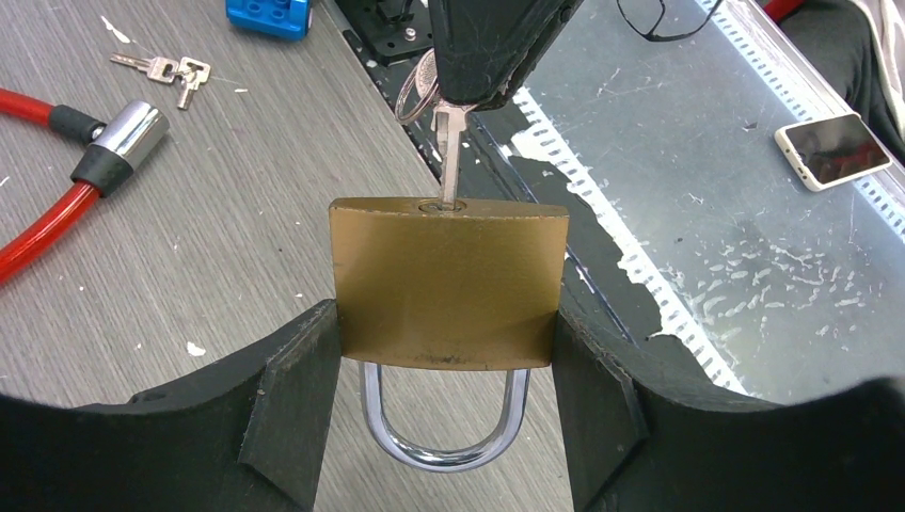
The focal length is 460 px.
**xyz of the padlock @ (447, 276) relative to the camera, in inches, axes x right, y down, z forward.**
-0.1, 0.2, 5.0

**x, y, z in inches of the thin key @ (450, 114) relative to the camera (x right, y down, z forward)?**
0.0, -1.4, 4.5

